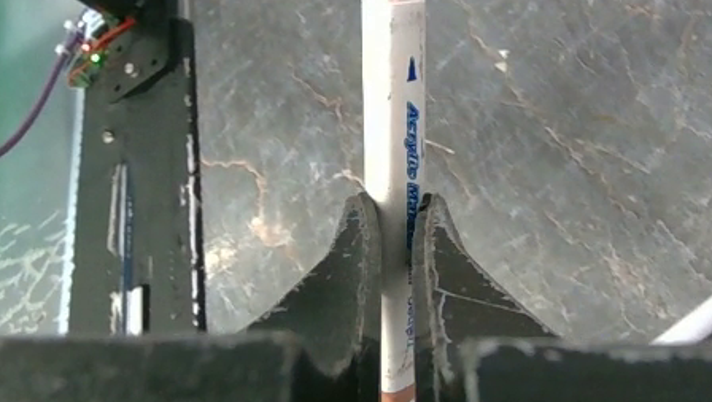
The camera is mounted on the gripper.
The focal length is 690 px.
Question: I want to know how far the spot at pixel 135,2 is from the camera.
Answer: 54.3 cm.

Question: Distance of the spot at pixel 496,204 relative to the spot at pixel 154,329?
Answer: roughly 22.8 cm

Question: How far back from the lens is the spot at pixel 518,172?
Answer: Somewhere near 30.9 cm.

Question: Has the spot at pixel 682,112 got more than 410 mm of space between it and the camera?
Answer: Nope

